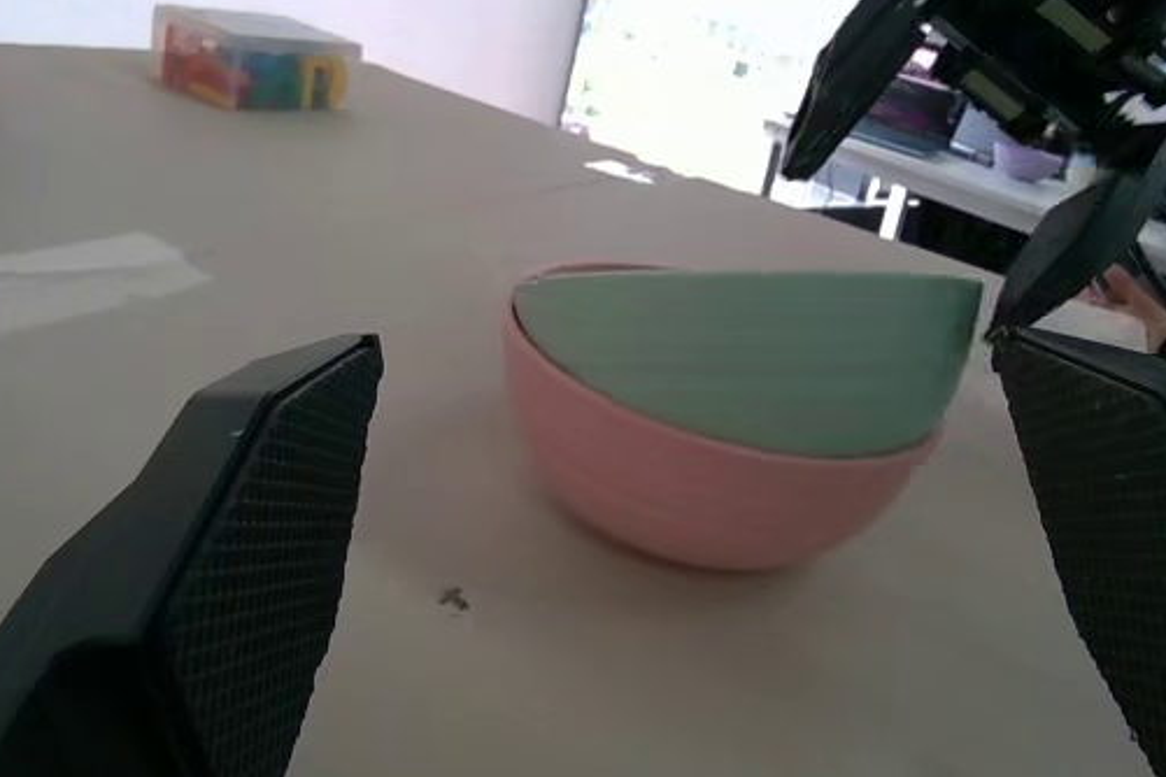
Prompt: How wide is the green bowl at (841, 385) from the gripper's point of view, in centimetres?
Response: 4.3 cm

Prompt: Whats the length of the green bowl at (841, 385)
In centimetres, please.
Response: 10.2 cm

